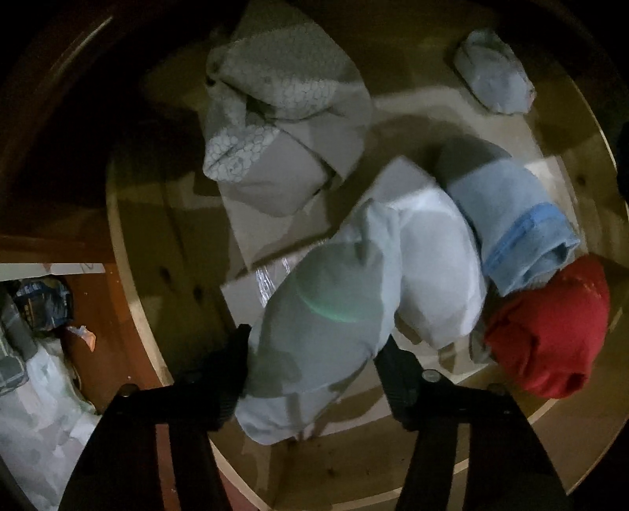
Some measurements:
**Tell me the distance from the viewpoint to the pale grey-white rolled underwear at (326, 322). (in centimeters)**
8.1 cm

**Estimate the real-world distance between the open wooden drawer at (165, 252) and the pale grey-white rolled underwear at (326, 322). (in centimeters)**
10.1 cm

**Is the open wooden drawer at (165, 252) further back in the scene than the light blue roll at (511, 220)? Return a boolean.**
true

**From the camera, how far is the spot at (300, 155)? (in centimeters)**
11.4 cm

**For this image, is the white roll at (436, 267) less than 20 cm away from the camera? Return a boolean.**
true

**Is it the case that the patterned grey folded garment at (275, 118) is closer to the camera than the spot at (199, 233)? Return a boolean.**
true

